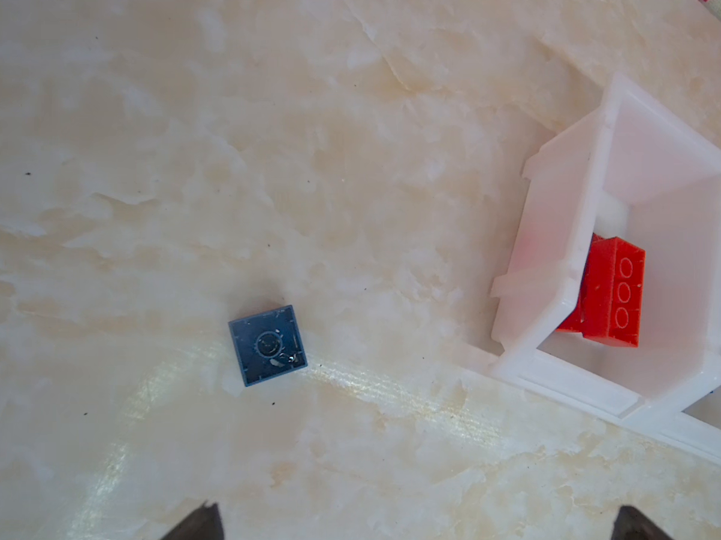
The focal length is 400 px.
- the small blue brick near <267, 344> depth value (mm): 218
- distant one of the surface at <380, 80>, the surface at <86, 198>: surface at <380, 80>
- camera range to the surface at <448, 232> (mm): 274
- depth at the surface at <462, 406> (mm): 258
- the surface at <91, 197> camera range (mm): 228
